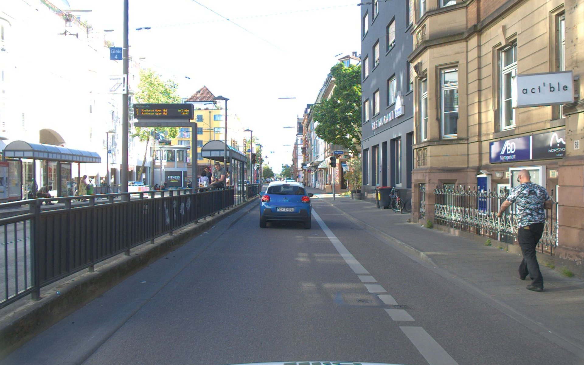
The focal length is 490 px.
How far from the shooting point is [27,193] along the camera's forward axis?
24092 millimetres

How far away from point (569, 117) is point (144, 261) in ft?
24.5

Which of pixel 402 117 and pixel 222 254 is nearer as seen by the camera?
pixel 222 254

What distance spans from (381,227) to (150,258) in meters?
8.39

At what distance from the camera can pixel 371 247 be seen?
38.6 feet

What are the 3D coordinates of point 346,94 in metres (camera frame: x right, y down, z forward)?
(4.43, -7.21, 43.67)

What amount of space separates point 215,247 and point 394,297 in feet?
17.0

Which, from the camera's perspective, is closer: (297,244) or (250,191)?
(297,244)

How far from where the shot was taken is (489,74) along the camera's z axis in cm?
1341

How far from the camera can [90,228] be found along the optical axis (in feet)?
20.6

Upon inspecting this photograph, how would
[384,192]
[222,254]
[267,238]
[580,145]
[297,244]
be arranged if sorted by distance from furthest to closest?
1. [384,192]
2. [267,238]
3. [297,244]
4. [222,254]
5. [580,145]

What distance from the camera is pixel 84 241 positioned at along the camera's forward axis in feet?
19.7

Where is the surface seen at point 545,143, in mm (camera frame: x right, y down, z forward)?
(5372, -734, 10589)

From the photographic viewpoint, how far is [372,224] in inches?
643

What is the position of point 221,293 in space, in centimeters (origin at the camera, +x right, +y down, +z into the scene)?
(-106, 154, 696)

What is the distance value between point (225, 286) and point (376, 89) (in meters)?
24.3

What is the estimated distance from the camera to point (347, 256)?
1029 cm

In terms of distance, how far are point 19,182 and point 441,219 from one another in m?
19.4

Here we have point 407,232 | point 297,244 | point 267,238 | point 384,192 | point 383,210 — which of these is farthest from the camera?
point 384,192

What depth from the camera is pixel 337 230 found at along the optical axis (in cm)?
1521

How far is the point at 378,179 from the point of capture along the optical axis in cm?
3046

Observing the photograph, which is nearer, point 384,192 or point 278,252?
point 278,252

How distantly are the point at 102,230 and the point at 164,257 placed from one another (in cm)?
291
